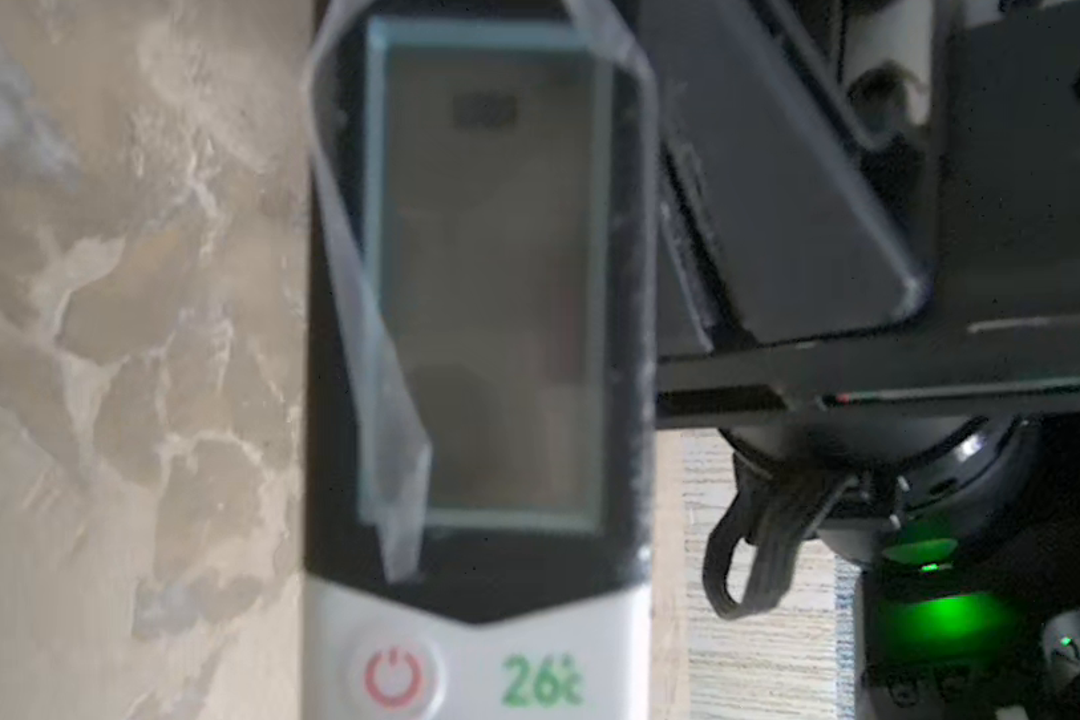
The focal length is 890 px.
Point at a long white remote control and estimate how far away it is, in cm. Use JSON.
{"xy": [472, 675], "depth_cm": 7.1}
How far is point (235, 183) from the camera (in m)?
0.16
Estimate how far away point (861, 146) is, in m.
0.10
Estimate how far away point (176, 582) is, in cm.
14.6
